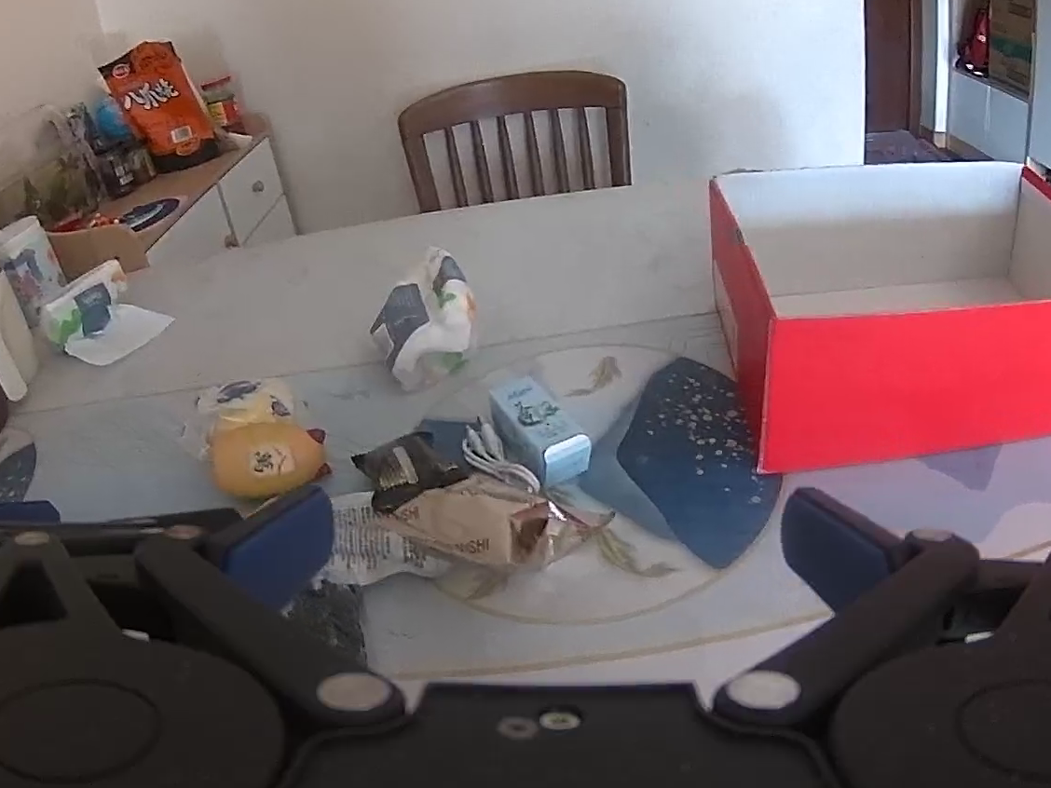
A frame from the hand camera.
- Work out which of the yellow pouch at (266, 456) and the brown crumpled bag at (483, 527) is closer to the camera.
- the brown crumpled bag
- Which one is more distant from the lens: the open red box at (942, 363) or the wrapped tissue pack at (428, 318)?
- the wrapped tissue pack
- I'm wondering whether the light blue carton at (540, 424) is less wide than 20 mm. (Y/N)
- N
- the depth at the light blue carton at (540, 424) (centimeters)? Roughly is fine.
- 41 cm
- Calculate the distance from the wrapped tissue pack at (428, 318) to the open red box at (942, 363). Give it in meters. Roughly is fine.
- 0.34 m
